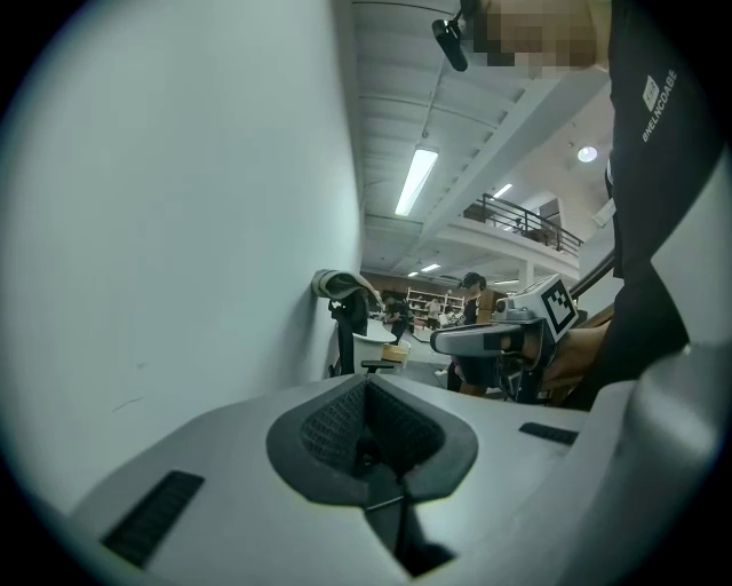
* **z offset the point at (308, 306) from the point at (231, 361) (m):** 0.62
* **the point at (359, 212) camera depth (m):** 2.44
* **camera range to the point at (466, 191) (m):** 1.61
* **the point at (422, 214) compared to the point at (437, 285), nearer:** point at (422, 214)
* **direct distance the point at (437, 285)–the point at (308, 306) (m):** 4.51
